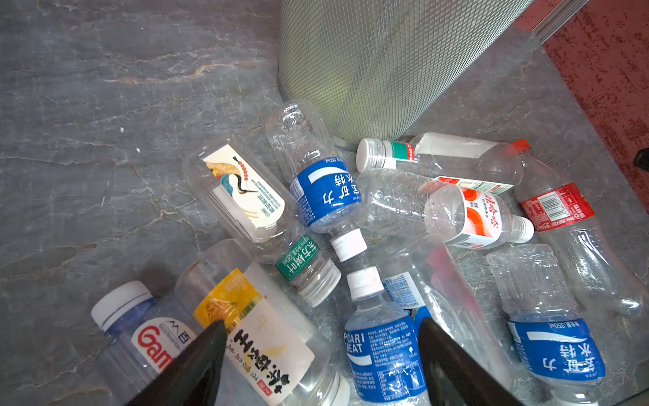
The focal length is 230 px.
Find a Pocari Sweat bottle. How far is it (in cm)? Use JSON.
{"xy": [325, 192], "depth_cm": 20.8}
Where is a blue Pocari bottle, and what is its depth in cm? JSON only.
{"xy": [555, 344], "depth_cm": 22.3}
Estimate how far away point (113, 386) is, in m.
0.141
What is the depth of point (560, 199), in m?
0.310
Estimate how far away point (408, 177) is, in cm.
24.5
